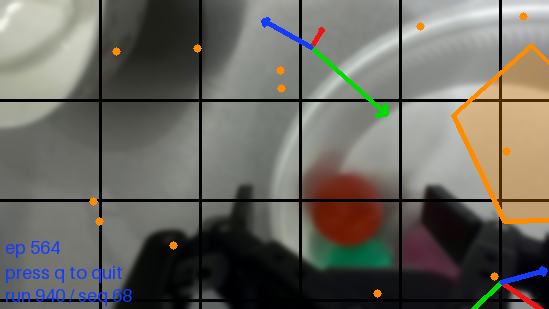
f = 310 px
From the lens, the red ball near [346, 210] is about 165 mm away.
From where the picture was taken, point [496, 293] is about 77 mm away.
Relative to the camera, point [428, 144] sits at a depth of 174 mm.
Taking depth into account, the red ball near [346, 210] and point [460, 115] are 78 mm apart.
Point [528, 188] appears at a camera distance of 167 mm.
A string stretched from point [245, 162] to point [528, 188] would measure 163 mm.
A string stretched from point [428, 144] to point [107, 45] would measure 169 mm.
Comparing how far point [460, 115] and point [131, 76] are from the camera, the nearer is point [460, 115].
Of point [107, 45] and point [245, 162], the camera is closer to point [107, 45].
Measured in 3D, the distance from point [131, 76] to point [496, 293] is 229 mm.
